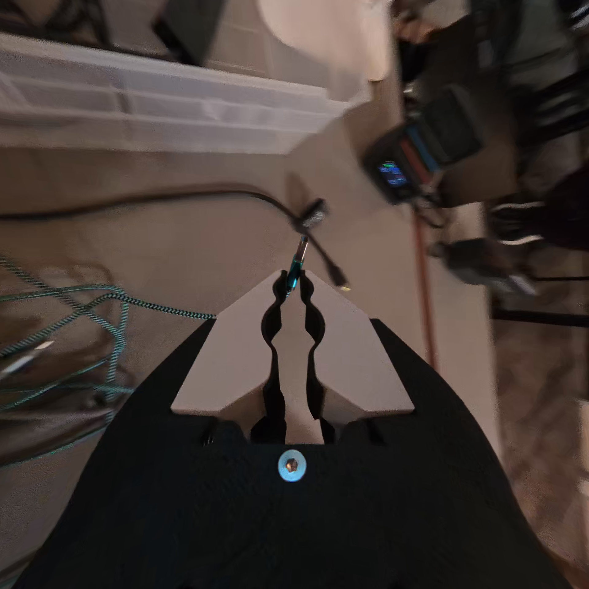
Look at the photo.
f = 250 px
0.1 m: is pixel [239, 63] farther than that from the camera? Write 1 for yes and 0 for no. 1
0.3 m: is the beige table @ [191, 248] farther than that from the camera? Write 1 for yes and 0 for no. 0
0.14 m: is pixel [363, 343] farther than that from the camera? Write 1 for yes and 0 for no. 0
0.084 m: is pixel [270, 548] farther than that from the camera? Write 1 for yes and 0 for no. 0
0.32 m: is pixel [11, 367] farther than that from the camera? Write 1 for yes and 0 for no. 0
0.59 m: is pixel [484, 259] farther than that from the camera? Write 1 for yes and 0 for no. 0
